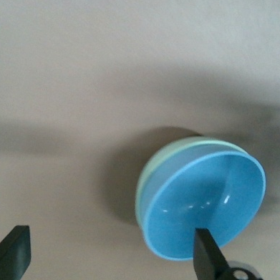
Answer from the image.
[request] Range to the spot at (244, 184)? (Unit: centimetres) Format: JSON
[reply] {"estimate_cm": 30.2}
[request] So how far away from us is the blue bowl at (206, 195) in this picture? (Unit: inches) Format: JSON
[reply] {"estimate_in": 13.0}
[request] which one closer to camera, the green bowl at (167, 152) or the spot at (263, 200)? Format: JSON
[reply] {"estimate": "green bowl at (167, 152)"}
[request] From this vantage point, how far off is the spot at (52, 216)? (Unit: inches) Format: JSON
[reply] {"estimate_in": 12.6}
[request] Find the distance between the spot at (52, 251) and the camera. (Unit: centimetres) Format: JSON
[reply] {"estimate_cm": 33.8}
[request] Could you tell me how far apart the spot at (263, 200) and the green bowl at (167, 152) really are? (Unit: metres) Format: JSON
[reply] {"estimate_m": 0.187}
